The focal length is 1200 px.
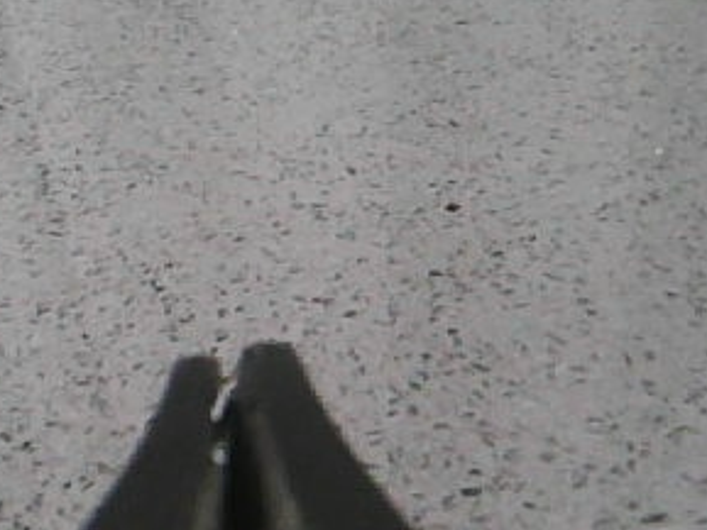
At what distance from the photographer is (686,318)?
24.3 cm

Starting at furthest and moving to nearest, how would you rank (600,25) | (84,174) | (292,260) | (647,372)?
(600,25) → (84,174) → (292,260) → (647,372)

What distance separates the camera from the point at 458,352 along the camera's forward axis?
0.771 ft

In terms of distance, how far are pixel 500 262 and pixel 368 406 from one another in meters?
0.05

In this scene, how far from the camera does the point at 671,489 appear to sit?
209 mm

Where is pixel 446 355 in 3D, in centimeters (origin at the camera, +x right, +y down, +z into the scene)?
(1.7, 1.7, 23.4)

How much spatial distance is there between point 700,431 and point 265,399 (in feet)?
0.45

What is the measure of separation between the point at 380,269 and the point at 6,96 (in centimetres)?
12.5

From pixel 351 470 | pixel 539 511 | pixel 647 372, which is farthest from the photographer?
pixel 647 372

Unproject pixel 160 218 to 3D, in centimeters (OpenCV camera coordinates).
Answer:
(-4.3, -1.0, 27.0)

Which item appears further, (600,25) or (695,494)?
(600,25)

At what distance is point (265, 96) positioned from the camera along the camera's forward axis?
0.32 meters

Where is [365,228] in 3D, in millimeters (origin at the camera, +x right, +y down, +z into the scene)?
(3, -8, 267)

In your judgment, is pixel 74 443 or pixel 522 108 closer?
pixel 74 443

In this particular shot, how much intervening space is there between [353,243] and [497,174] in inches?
1.70

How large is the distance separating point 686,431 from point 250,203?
10.5 cm

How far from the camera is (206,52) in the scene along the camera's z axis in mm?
335

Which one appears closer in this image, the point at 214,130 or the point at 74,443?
the point at 74,443

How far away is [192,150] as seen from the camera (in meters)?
0.29

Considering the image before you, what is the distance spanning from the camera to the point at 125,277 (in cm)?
25.3

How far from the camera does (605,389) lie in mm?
228

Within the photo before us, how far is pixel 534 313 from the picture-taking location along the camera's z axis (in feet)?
0.80

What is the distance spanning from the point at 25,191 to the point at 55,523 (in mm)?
101
